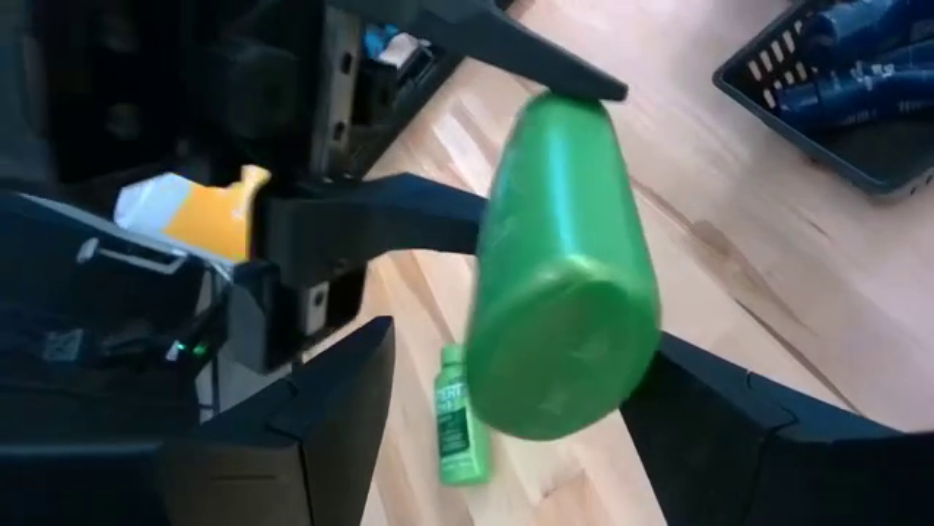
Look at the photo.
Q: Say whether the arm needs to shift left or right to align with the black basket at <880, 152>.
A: Right
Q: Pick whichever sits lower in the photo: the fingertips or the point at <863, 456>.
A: The point at <863, 456>
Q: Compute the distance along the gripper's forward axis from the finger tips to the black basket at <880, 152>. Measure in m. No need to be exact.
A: 0.15 m
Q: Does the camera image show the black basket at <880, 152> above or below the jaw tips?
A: Above
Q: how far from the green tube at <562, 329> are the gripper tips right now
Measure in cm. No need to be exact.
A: 4 cm
